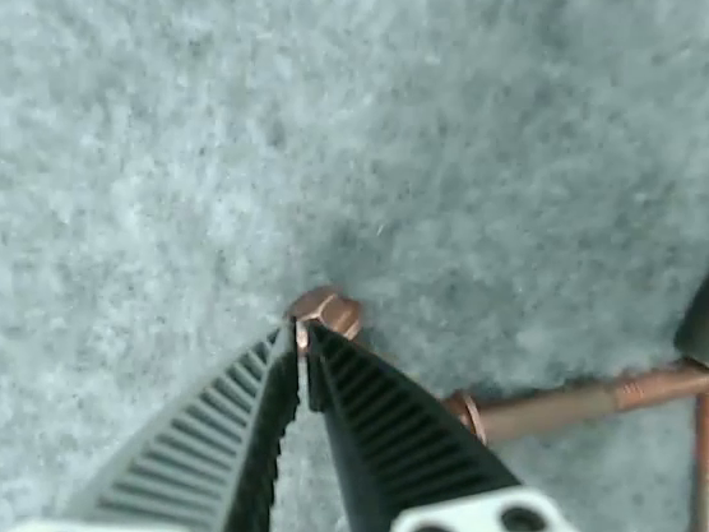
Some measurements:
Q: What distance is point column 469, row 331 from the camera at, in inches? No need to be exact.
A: About 6in from the camera.
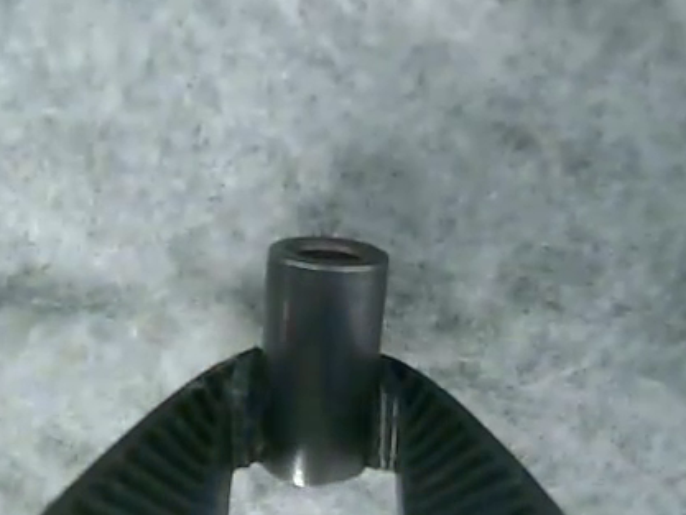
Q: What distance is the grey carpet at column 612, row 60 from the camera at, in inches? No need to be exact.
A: About 5in from the camera.
